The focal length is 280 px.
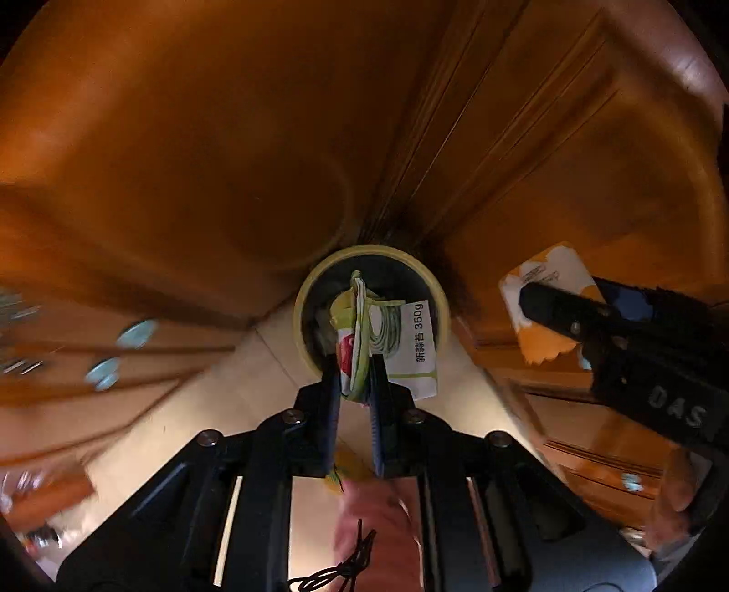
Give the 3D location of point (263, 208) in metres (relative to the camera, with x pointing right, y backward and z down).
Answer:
(-0.064, -0.179, -0.053)

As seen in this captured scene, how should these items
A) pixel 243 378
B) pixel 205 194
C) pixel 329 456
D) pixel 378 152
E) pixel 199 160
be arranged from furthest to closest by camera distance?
1. pixel 243 378
2. pixel 378 152
3. pixel 205 194
4. pixel 199 160
5. pixel 329 456

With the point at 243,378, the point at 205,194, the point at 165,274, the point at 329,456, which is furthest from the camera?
the point at 243,378

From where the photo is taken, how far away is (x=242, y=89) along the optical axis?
0.080 m

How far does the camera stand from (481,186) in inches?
11.81

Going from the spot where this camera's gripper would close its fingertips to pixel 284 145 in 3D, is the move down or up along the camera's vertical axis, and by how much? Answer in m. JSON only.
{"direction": "up", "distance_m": 0.110}

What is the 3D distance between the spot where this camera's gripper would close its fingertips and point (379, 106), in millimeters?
151

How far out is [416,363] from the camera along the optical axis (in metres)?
0.149

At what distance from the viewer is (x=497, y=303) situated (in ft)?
1.362

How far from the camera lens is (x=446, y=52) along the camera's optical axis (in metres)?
0.123

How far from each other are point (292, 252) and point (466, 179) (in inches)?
8.96

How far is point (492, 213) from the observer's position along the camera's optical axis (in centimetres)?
31.4

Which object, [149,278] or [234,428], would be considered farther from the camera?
[234,428]

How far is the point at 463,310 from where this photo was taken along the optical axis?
0.535m

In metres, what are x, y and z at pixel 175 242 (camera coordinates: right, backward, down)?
(-0.104, -0.134, -0.025)

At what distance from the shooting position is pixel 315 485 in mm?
572

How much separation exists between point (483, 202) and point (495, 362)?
347 mm

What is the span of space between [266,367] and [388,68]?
614 mm

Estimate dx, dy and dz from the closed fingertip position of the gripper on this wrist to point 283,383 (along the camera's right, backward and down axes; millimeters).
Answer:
(-172, -470, 183)

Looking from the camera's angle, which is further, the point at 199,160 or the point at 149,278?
the point at 149,278

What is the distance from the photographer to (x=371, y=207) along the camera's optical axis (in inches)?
14.09

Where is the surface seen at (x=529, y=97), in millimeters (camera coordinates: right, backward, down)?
(145, -165, -162)

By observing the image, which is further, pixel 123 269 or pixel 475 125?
pixel 475 125

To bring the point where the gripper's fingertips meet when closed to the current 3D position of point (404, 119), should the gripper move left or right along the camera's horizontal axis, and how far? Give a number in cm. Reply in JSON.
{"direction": "right", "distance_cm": 3.5}

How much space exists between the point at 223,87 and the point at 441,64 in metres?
0.139

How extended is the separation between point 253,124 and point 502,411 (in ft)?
2.407

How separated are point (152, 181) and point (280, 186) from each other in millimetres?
90
